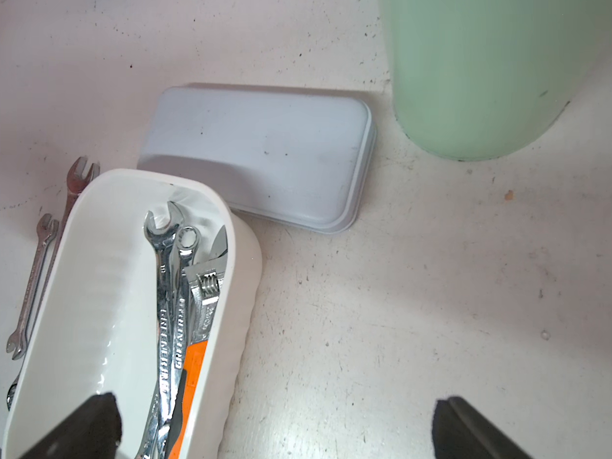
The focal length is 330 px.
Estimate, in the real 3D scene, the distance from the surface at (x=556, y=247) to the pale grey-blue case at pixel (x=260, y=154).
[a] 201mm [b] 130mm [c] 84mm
[a]
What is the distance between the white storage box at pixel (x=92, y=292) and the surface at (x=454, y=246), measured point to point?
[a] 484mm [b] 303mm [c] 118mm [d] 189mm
[b]
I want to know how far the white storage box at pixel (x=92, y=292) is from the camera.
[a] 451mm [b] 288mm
[b]
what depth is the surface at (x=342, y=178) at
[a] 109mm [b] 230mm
[b]
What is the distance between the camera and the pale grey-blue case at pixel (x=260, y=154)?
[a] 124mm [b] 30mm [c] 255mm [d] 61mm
[c]
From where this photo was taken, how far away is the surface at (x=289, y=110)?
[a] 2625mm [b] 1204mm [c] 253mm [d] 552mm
[c]
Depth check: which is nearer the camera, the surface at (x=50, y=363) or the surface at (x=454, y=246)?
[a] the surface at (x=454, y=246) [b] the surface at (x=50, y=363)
[a]
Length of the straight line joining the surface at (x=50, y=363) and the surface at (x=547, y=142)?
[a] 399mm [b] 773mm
[a]
